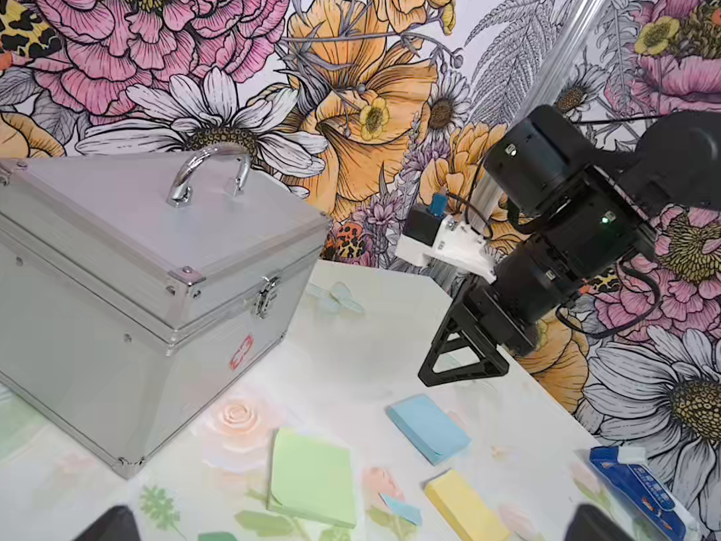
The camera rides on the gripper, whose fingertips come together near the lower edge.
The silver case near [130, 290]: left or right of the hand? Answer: left
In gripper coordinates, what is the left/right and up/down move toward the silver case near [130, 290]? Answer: left 0.141 meters; down 0.043 meters
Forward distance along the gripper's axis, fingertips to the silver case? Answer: 0.182 meters
